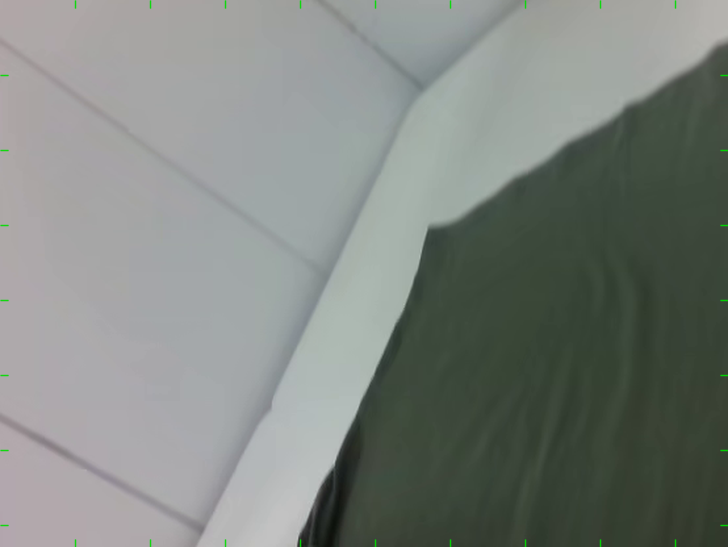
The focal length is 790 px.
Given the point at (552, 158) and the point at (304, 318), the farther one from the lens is the point at (304, 318).
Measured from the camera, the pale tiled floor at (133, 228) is 1.050m away.
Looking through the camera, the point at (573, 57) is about 0.833m away.
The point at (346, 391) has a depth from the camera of 0.835m.
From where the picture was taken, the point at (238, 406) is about 1.049m away.
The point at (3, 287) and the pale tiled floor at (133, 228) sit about 0.173m from each other.
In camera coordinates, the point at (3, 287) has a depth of 0.953m.
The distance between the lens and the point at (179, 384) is 1.021m.
